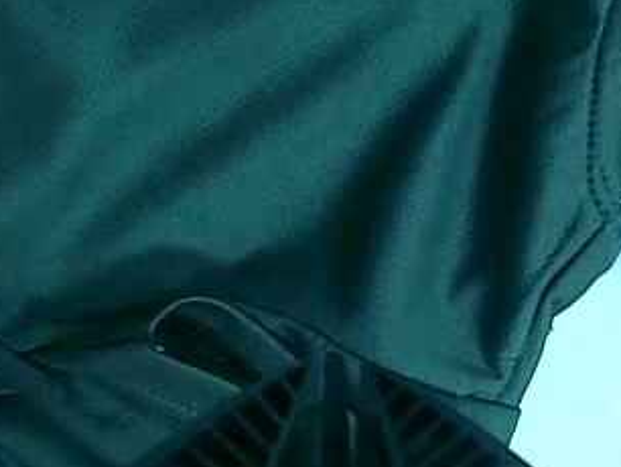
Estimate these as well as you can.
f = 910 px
- depth at the spot at pixel [25, 94] (centimetres): 22
- spatial distance the spot at pixel [303, 53] to the spot at pixel [25, 94] (centimetres): 6
- depth of the spot at pixel [303, 53] (centimetres): 21
- the spot at pixel [370, 226] distance from lens (centimetres): 22
- depth of the spot at pixel [187, 403] (centimetres): 23
- estimated depth of the spot at pixel [548, 457] (centimetres): 23
- depth to the spot at pixel [398, 202] (centimetres): 21
- line length the spot at pixel [398, 202] to the spot at pixel [370, 226] (centimetres): 1
